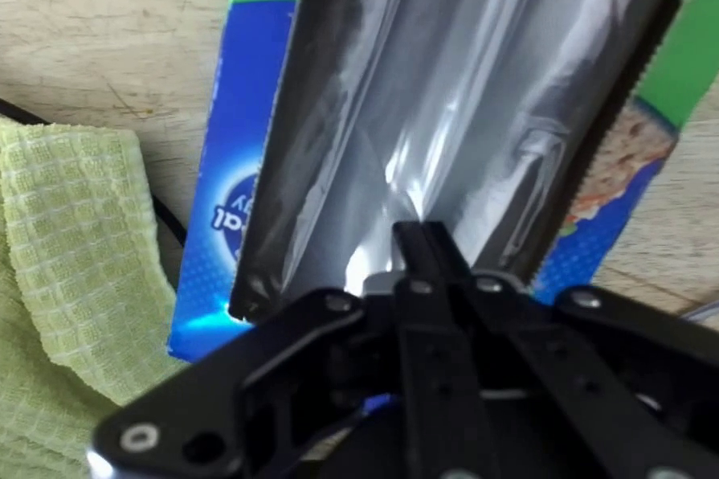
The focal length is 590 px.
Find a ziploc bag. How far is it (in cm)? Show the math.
Position in the image: (451, 72)
Edge pixels: (276, 104), (581, 180)
Apparent span = √((581 - 276)² + (180 - 104)²) = 314 px
Real span ≈ 8.7 cm
Depth = focal length × real span / apparent span = 590 × 8.7 / 314 = 16.3 cm
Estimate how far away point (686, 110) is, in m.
0.151
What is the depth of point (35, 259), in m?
0.250
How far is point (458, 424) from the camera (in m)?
0.079
